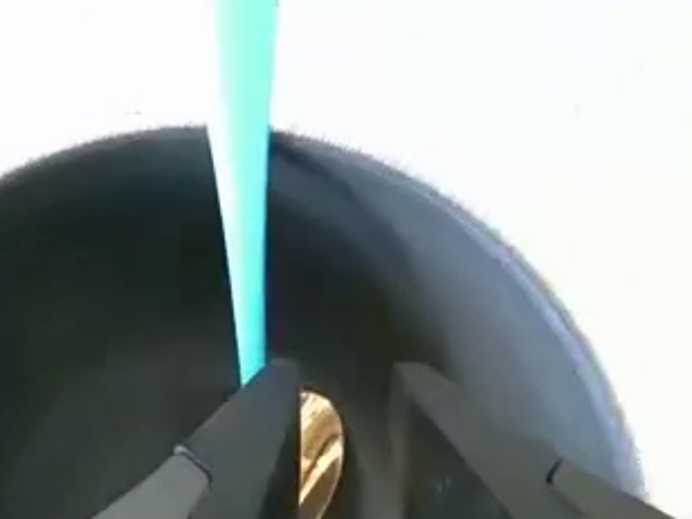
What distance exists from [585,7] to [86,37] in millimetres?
168

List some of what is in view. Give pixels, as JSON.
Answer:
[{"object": "turquoise-handled utensil", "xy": [239, 111]}]

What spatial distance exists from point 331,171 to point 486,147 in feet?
0.354

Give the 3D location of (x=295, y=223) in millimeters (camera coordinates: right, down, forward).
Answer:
(-11, -7, 151)

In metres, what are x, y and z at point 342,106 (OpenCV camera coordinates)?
(-0.002, -0.047, 0.228)

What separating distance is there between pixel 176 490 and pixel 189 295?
0.098m

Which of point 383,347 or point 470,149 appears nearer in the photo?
point 383,347

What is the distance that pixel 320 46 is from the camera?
0.770 feet

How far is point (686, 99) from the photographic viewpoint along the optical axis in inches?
9.95

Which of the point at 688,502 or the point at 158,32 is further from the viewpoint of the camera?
the point at 158,32

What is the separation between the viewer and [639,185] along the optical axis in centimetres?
23.7

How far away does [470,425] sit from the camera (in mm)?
84

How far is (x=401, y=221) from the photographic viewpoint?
14.0cm

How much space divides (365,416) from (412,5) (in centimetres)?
14.4

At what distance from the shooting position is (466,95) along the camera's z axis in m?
0.237

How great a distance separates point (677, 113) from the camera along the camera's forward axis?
250mm

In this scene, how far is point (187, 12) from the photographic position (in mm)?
230
